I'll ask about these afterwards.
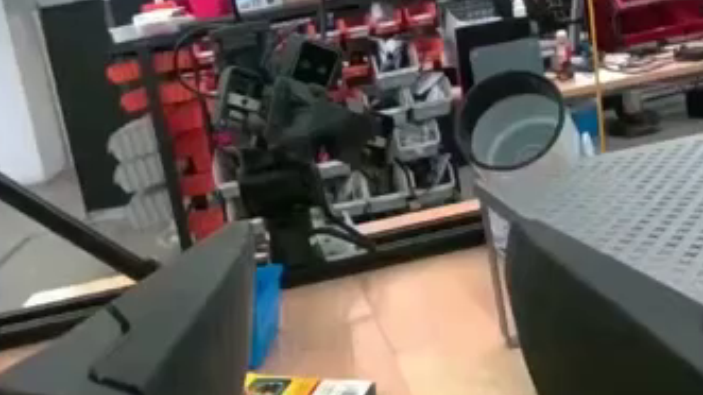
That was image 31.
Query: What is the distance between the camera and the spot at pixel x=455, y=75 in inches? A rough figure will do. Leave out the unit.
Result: 96
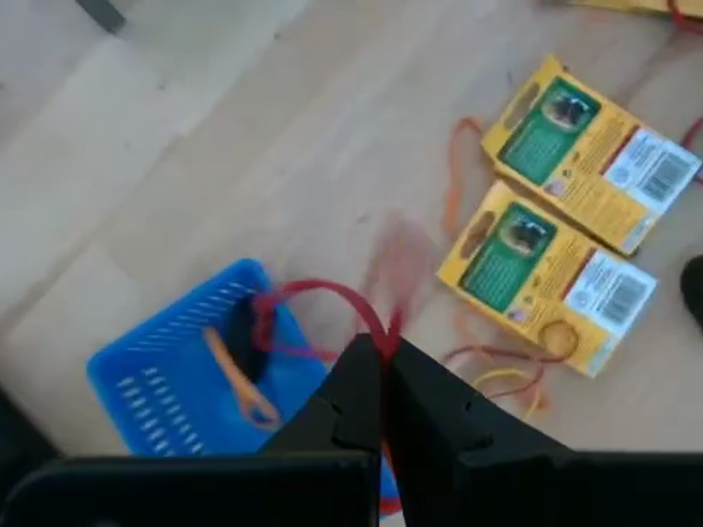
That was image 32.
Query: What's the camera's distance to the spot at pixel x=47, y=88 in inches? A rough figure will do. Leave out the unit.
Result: 13
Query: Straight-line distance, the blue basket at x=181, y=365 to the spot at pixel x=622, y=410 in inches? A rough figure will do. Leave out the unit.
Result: 11
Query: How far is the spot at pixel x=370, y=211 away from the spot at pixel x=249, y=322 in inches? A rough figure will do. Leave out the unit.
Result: 4
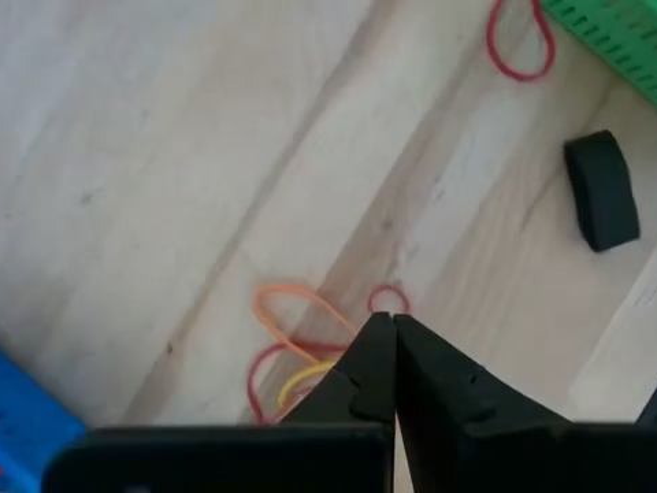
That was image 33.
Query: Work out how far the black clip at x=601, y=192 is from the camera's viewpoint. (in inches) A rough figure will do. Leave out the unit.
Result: 8
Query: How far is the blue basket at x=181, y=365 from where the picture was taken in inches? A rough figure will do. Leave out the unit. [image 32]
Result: 12
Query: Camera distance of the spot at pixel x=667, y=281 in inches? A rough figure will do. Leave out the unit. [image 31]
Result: 12
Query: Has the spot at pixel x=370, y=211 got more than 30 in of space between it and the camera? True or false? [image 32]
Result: false
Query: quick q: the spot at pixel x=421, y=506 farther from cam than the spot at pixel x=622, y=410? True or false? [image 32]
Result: false
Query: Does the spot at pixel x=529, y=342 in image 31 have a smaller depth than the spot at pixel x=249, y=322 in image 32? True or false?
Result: true
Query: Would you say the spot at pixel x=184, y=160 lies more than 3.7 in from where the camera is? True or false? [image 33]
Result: true
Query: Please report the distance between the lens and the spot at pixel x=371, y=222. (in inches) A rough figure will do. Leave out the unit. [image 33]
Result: 8
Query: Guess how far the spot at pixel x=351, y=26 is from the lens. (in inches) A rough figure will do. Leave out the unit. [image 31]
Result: 93
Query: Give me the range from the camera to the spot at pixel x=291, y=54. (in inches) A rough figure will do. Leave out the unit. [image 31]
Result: 25
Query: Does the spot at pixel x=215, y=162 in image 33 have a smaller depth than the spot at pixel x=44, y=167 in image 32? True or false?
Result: true
